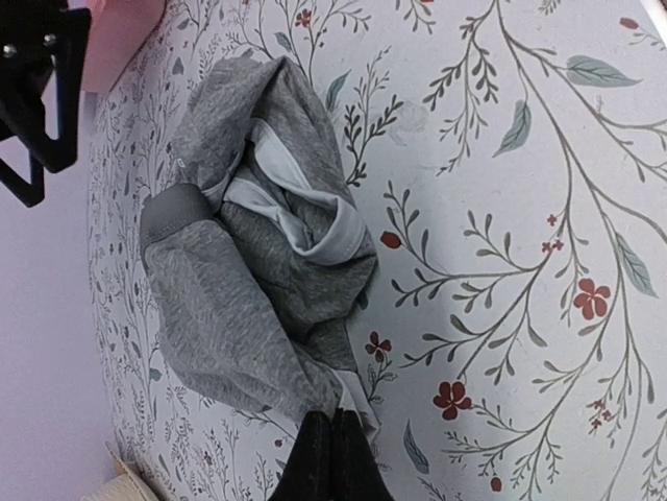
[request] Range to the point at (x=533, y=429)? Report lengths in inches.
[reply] 4.9
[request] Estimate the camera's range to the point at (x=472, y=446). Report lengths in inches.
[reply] 5.5
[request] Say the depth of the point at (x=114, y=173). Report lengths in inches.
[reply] 16.7
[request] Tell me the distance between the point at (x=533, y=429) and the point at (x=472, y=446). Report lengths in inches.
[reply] 1.2
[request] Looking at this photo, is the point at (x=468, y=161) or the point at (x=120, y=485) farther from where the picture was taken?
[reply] point at (x=120, y=485)
